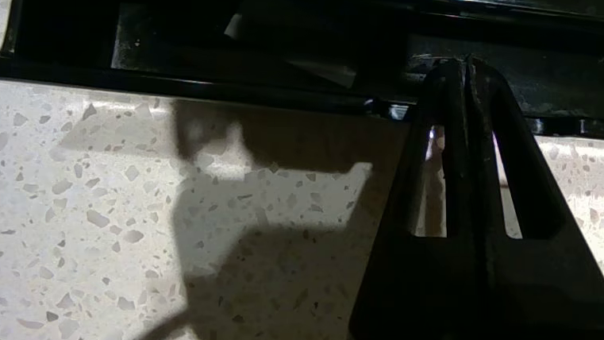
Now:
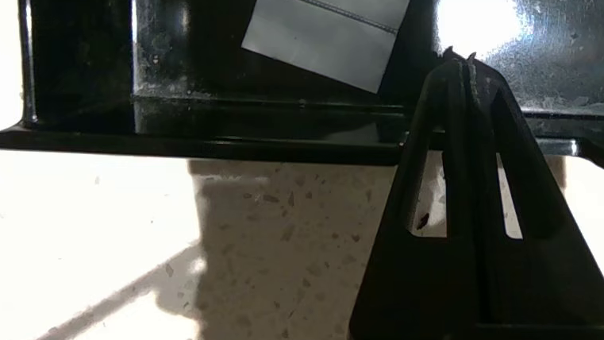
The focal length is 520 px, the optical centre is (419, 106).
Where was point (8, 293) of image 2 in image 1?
out of view
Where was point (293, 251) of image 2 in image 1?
out of view
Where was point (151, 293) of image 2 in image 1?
out of view
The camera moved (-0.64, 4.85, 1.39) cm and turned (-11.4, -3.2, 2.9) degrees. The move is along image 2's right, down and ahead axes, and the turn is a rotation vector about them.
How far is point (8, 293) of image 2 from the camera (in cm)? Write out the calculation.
Same point in image 1: out of view, so can't triangulate
Estimated depth: about 15.9 cm
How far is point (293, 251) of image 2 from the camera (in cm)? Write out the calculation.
Same point in image 1: out of view, so can't triangulate
Estimated depth: about 16.1 cm
